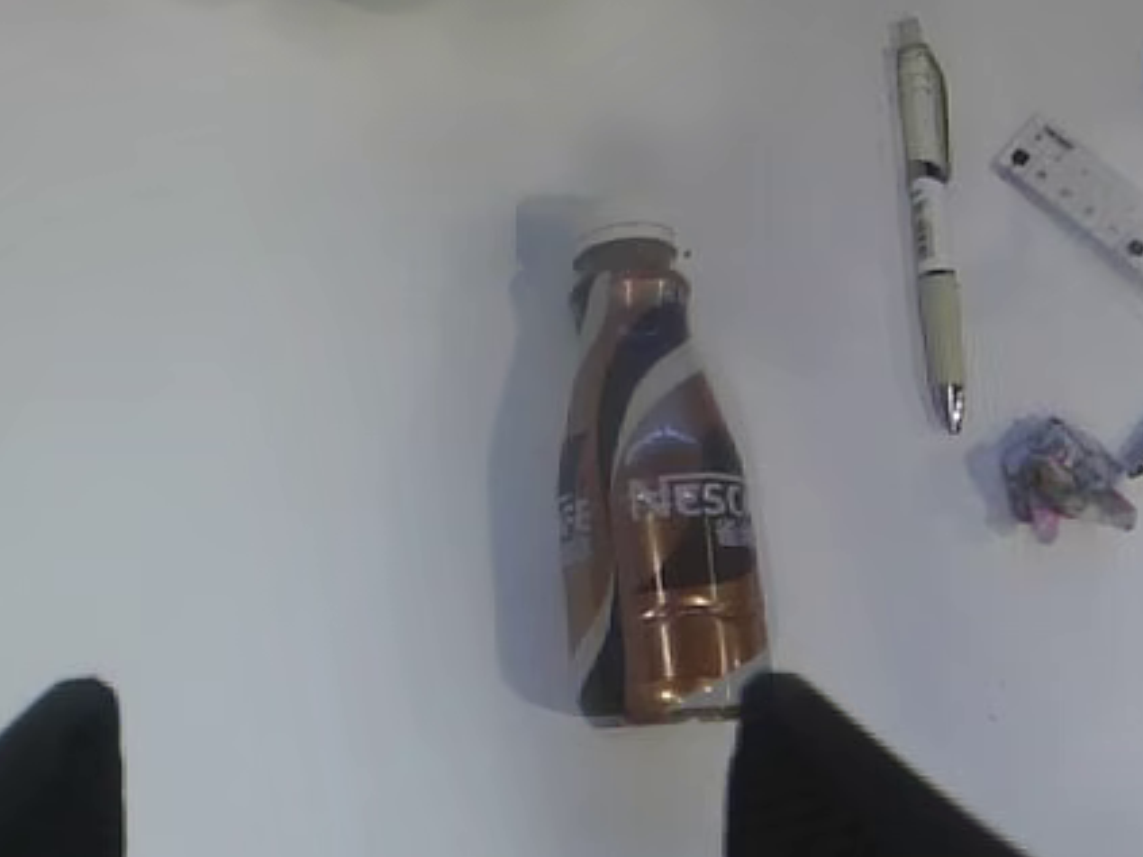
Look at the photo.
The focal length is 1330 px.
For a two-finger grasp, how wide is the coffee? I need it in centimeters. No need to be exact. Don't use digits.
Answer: six centimetres
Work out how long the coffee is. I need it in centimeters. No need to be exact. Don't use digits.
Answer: fifteen centimetres
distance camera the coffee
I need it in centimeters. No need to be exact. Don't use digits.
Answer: thirty-eight centimetres
